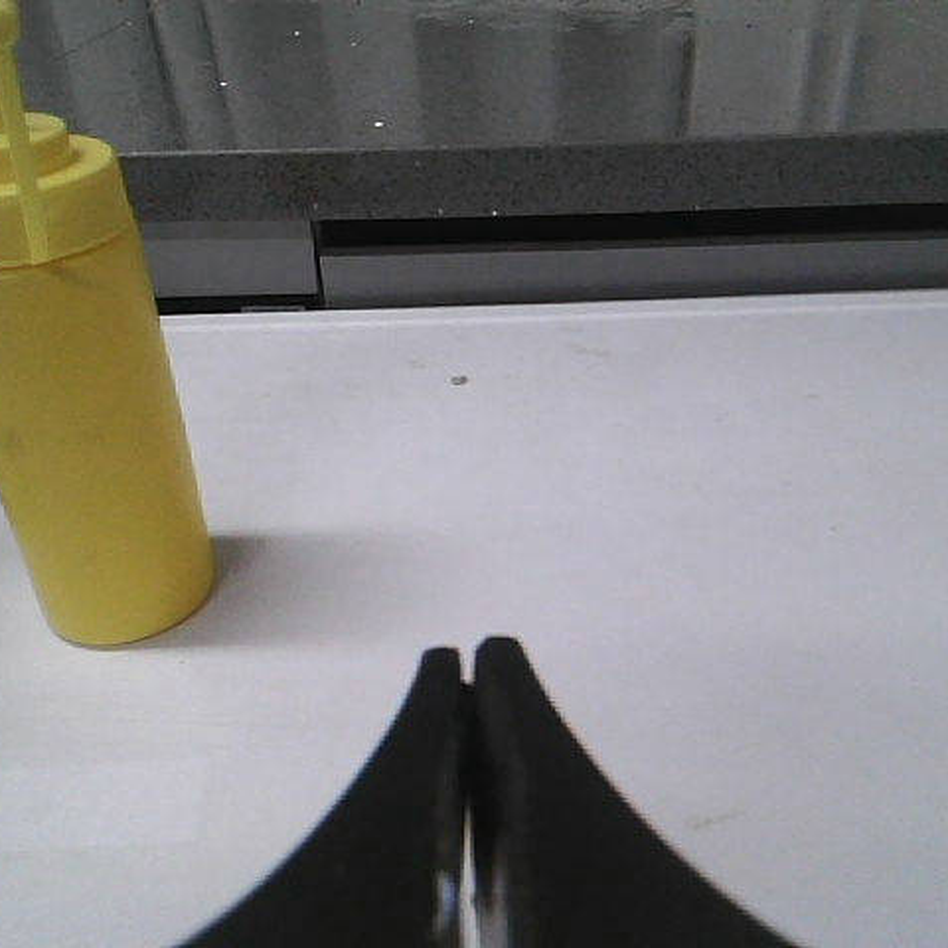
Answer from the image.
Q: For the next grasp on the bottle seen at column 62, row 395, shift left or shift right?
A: left
